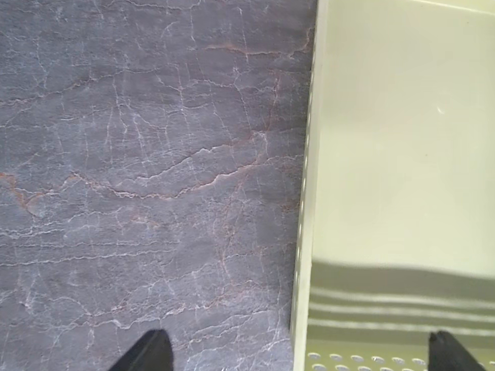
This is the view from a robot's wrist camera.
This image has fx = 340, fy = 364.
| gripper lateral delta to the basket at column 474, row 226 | 15 centimeters right |
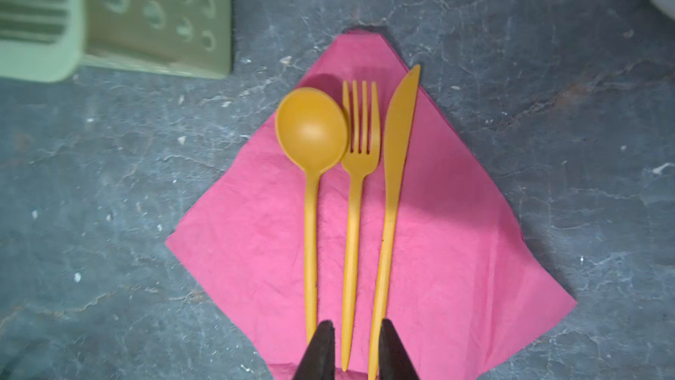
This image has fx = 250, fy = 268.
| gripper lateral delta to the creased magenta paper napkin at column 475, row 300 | 7 centimeters right |
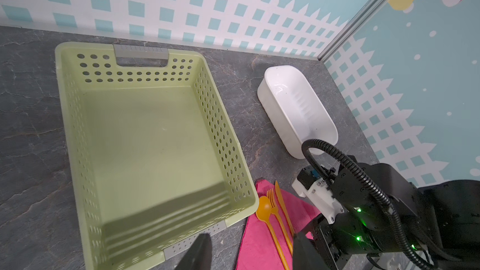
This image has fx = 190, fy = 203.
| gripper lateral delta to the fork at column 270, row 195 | 5 centimeters right |
